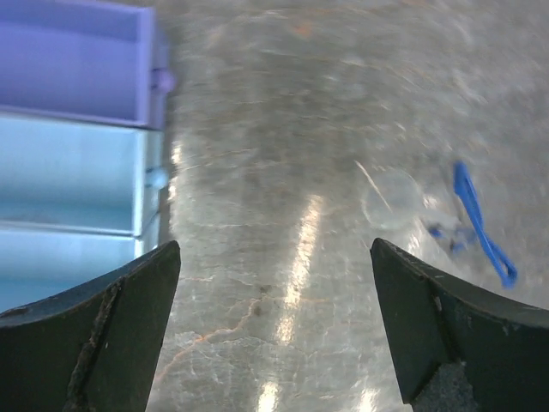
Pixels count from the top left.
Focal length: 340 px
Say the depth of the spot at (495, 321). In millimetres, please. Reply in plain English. From the lens, the spot at (495, 321) is about 65 millimetres away.
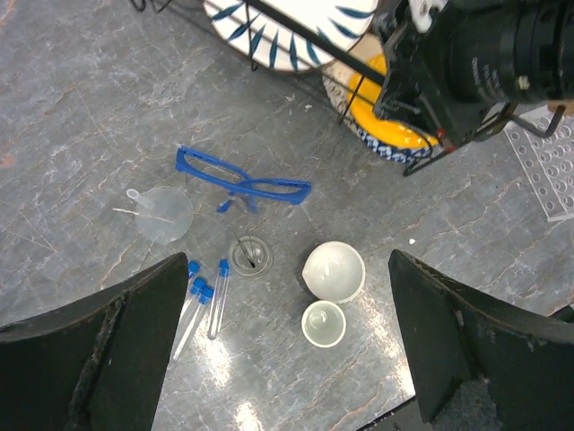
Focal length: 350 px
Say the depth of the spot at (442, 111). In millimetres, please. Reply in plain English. From the lens, the spot at (442, 111) is about 211 millimetres away.
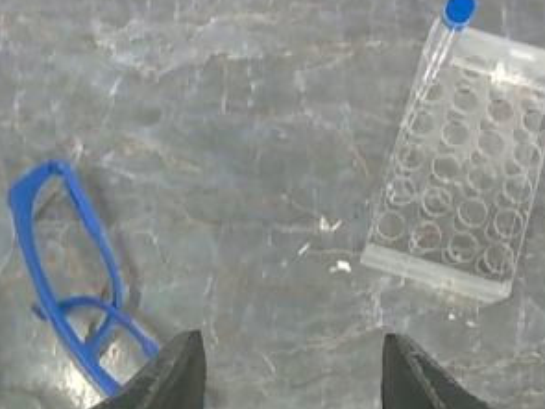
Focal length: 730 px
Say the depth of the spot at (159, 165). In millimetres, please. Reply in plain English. From the lens, the spot at (159, 165) is about 407 millimetres away.
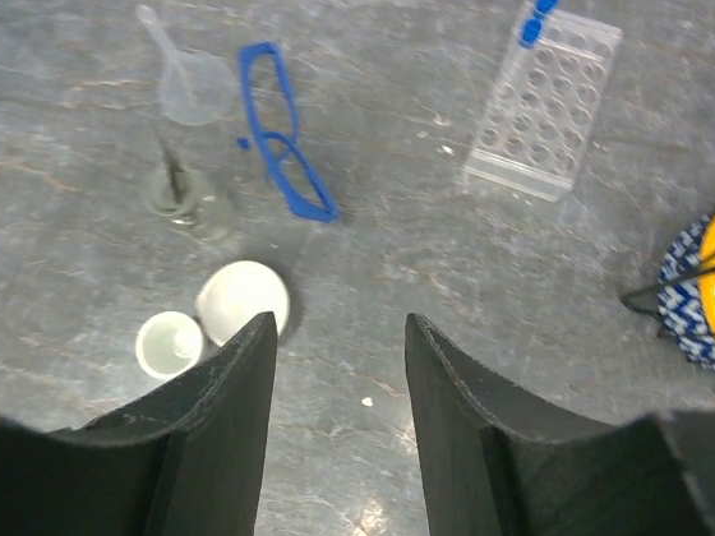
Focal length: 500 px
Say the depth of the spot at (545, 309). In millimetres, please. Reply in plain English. From the lens, the spot at (545, 309) is about 375 millimetres away.
